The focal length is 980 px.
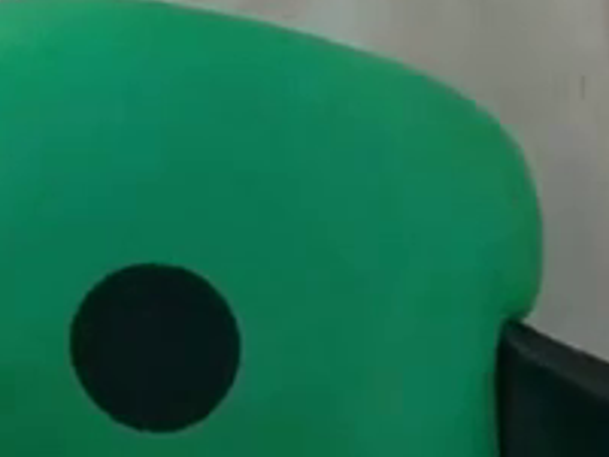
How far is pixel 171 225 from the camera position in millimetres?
97

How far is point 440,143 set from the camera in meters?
0.105

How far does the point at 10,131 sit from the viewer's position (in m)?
0.096

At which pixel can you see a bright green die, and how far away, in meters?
[153, 431], 0.095 meters

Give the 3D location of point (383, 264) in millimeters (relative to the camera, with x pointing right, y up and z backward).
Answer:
(7, -3, -101)

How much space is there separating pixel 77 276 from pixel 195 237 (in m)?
0.012

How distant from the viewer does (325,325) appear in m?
0.099

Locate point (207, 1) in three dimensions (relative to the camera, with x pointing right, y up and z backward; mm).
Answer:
(-17, 40, -173)

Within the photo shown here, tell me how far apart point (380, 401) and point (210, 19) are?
1.66 inches

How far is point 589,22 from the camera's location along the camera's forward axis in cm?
18.0

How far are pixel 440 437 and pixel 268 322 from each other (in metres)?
0.020

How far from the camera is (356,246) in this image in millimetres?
100

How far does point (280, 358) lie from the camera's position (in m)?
0.098

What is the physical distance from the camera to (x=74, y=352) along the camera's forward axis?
0.095 metres
